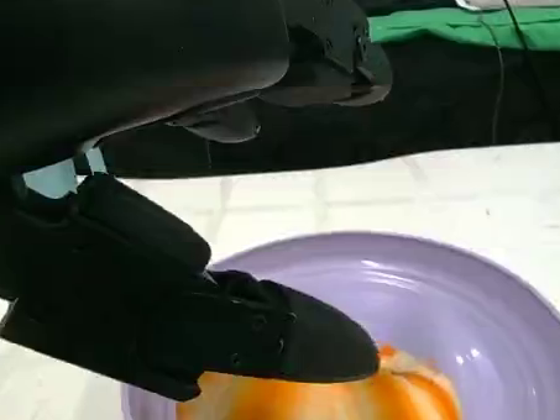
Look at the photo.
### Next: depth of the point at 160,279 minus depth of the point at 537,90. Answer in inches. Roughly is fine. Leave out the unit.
-24

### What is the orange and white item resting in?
A purple dish

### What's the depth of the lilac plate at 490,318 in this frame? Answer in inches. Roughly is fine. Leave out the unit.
10

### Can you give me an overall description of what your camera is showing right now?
My black gripper reaches in from the left, over a round purple dish on a white surface. An orange and white item is in the dish, close to the tip of a gripper finger. Behind the white surface there is a dark area with a strip of green material along the top.

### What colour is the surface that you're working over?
White

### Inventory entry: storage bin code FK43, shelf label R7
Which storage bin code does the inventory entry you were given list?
FK43

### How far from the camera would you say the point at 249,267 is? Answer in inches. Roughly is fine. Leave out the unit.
11

